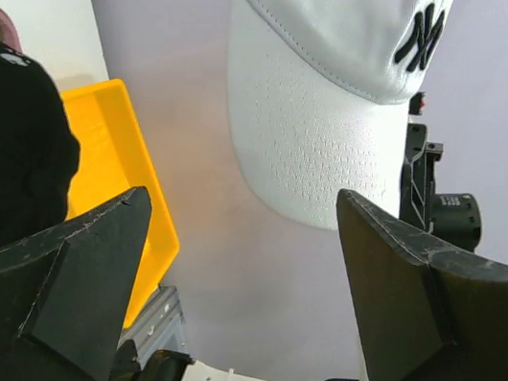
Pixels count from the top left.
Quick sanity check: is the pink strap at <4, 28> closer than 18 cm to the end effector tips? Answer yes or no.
No
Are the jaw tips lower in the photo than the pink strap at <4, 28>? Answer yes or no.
Yes
